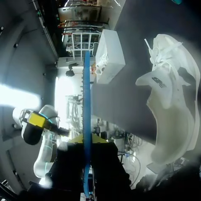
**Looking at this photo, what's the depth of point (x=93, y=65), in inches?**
201.2 inches.

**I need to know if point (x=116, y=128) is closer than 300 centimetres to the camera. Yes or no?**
Yes

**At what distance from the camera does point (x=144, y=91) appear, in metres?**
0.312 metres from the camera.

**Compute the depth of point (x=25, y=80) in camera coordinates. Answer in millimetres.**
Somewhere near 2195 millimetres.

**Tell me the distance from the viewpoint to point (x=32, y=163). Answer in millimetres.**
I'd estimate 1890 millimetres.

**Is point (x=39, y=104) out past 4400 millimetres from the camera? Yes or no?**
No

